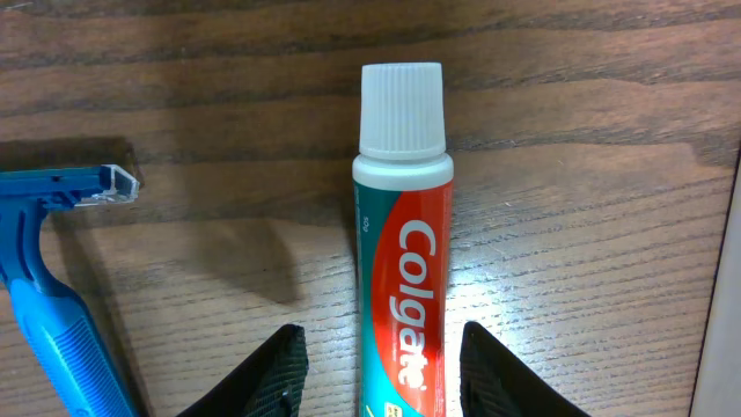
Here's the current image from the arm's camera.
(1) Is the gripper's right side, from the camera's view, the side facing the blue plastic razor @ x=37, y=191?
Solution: no
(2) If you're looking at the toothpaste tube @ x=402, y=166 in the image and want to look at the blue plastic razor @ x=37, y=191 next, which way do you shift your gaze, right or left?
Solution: left
